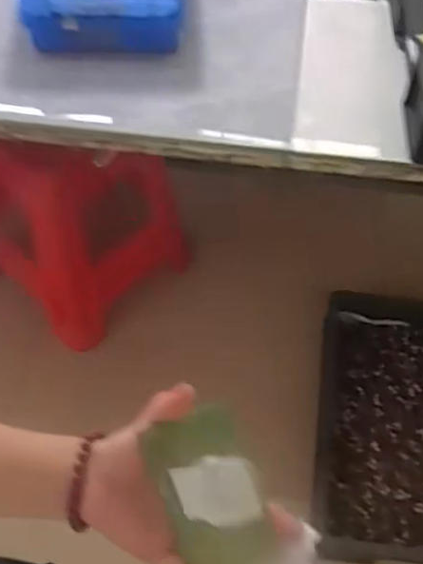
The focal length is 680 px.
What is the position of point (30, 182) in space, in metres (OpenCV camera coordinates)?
(-0.383, -0.211, 1.475)

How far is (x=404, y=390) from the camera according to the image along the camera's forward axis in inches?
57.84

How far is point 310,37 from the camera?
110.6 cm

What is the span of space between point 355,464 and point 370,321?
36.8cm

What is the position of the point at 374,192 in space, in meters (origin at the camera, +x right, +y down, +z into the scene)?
(0.428, -0.233, 1.765)

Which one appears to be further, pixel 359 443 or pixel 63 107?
pixel 359 443

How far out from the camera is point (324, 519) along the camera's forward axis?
1.384m

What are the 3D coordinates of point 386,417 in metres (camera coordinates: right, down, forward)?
(0.378, 0.292, 1.444)

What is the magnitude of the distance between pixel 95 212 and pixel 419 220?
822mm

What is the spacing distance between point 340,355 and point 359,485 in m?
0.320

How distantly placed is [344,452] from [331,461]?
0.035 m

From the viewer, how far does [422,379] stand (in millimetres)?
1533

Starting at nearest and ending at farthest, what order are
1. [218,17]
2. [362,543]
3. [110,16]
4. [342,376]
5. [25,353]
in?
[110,16]
[218,17]
[362,543]
[342,376]
[25,353]

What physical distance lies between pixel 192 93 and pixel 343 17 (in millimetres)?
333

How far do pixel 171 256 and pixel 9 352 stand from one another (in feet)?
1.544

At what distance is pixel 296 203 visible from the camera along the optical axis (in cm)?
173.4

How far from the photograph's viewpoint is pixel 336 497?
1393 millimetres

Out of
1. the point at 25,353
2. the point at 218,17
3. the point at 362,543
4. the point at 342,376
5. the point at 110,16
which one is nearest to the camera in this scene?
the point at 110,16

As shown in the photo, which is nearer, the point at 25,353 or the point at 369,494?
the point at 369,494

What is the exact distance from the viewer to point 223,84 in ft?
3.227

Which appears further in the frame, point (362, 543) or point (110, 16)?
point (362, 543)

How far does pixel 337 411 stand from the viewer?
4.884 feet

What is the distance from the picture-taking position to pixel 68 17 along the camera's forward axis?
3.171 feet
